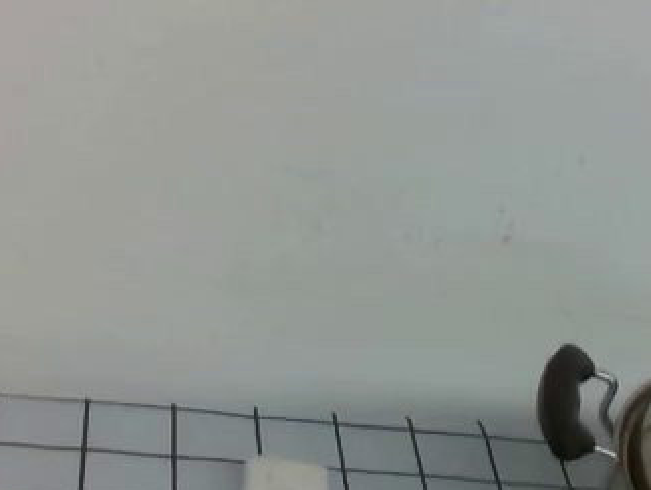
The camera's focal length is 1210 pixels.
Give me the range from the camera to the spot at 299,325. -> 28.5 in
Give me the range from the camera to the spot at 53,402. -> 27.5 in
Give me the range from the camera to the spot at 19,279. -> 27.2 in
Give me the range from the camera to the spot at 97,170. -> 26.2 in
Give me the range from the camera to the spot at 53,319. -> 27.7 in
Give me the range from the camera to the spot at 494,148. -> 26.8 in
